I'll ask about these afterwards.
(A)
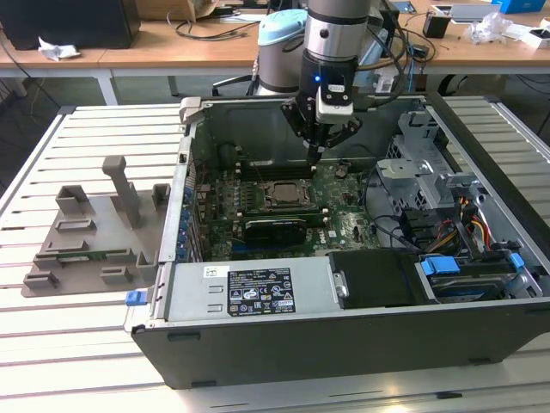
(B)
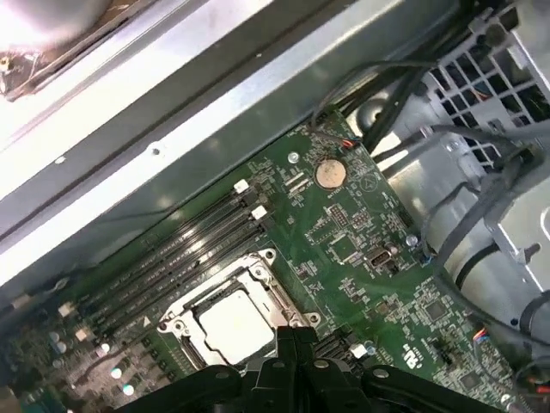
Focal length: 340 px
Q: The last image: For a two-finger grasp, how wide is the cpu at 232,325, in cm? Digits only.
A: 4.4
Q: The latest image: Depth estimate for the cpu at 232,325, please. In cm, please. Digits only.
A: 23.8
